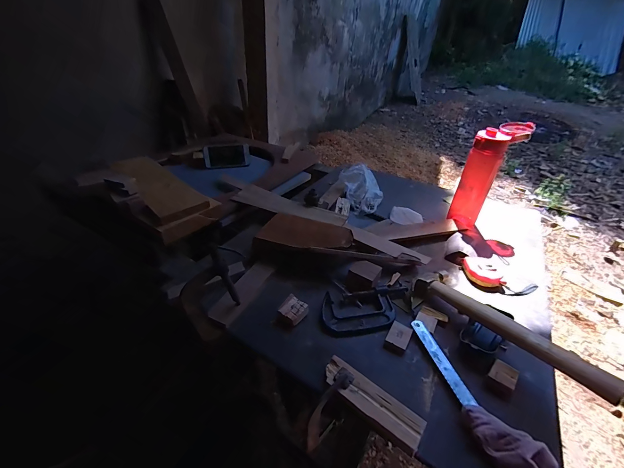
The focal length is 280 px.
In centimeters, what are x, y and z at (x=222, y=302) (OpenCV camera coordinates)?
(-16.1, 12.2, 49.7)

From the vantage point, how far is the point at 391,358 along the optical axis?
1.432 ft

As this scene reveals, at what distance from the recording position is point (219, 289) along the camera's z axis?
1.667ft

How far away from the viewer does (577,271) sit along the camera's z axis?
1.721 metres

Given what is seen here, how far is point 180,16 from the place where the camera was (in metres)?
1.134

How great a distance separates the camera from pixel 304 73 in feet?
6.457

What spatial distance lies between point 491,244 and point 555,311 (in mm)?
1172

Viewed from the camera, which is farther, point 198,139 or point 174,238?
point 198,139

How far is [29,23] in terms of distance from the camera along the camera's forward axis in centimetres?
41.7

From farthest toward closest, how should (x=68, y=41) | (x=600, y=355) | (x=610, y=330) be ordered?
(x=610, y=330) > (x=600, y=355) > (x=68, y=41)

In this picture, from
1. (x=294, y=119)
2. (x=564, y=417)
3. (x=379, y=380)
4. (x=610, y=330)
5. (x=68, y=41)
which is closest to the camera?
(x=379, y=380)

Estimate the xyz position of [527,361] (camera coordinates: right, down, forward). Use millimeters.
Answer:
(334, 197, 430)

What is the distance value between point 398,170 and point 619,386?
89.63 inches

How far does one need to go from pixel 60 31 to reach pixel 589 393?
1998mm

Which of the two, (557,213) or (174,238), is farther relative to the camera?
(557,213)

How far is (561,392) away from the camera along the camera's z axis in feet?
3.732

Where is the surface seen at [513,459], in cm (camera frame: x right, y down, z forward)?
(22.7, 25.5, 31.4)

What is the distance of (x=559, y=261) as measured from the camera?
1.779 metres

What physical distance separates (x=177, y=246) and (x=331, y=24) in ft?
7.234

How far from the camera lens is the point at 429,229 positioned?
0.694 metres

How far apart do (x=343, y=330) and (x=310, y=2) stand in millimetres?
2082

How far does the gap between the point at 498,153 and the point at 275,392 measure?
2.379 ft

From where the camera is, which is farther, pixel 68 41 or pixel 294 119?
pixel 294 119
